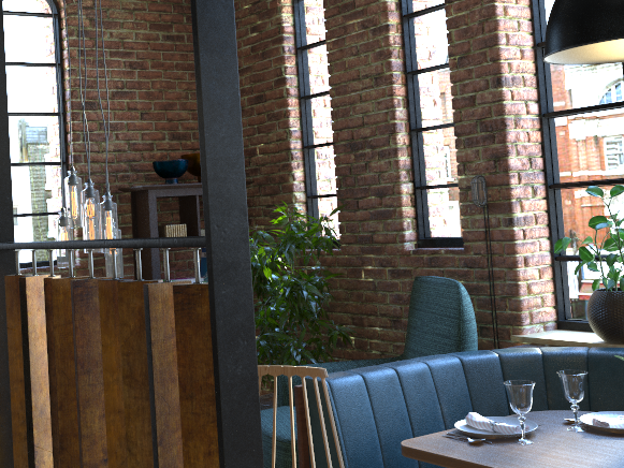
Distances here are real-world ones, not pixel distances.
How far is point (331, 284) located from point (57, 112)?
6.65ft

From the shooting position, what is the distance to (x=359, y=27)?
5.28 meters

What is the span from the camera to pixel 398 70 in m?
5.15

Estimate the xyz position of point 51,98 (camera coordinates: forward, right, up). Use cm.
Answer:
(572, -162, 84)

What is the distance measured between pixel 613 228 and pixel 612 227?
414 millimetres

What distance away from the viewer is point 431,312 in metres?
4.60

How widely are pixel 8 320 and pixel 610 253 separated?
3.09m

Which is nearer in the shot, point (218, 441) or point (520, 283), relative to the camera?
point (218, 441)

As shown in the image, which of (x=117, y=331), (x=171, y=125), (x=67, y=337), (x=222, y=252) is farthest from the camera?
(x=171, y=125)

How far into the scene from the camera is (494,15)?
456 centimetres

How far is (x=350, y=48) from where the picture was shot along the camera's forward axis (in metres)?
5.35

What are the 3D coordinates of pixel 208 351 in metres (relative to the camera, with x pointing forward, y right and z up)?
(1.08, -0.12, -0.13)

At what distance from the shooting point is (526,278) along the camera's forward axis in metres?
4.61

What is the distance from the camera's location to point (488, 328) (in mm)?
4735

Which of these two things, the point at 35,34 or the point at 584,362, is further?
the point at 35,34

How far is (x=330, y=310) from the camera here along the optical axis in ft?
18.5

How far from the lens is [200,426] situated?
1.09 metres

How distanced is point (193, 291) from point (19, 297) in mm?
497

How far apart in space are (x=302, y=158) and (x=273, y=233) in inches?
20.4

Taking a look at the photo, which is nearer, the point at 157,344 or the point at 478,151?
the point at 157,344

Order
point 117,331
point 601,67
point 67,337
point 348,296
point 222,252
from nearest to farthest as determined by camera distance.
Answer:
point 222,252
point 117,331
point 67,337
point 601,67
point 348,296

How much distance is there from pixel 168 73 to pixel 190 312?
17.1 feet

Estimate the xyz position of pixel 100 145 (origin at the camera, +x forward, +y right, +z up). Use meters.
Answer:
(5.80, -1.32, 0.55)
